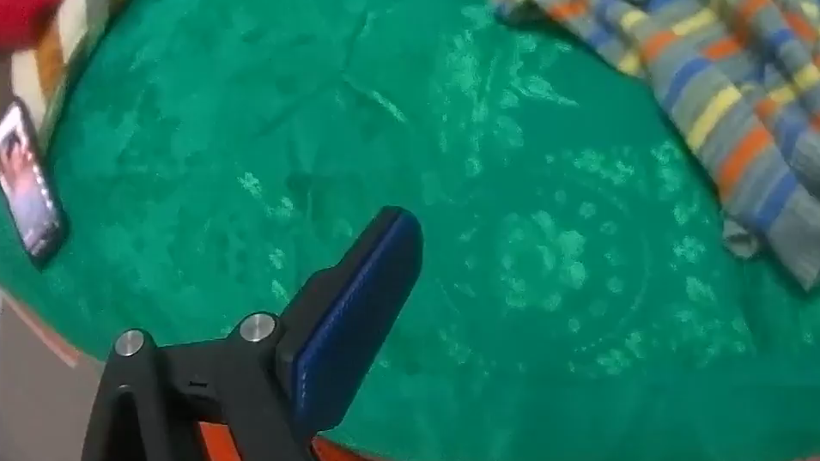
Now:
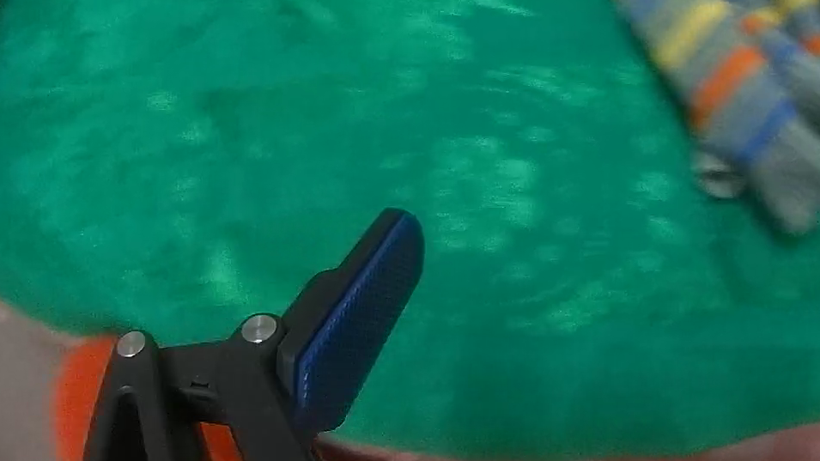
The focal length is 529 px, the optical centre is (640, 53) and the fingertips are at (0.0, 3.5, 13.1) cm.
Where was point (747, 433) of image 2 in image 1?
[775, 460]
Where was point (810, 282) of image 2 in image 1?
out of view
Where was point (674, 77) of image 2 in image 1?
[700, 157]
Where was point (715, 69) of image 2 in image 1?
[731, 149]
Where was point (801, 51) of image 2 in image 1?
[809, 127]
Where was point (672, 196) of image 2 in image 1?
[702, 258]
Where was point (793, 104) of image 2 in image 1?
[799, 177]
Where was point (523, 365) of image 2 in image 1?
[575, 404]
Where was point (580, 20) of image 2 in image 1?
[622, 106]
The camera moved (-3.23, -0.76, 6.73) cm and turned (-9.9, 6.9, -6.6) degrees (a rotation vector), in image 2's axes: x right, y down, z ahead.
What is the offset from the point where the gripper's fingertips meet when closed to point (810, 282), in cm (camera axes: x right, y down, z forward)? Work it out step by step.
Match in image 1: out of view, so can't triangulate
Depth by eye ≈ 19.6 cm
Right of the camera ≈ 7.1 cm
Down from the camera ≈ 9.5 cm
Offset = (right, down, depth) - fingertips = (7.1, 9.5, 19.6) - (0.0, 3.5, 13.1) = (7.1, 6.0, 6.5) cm
If I closed now, would that point be between the fingertips? no
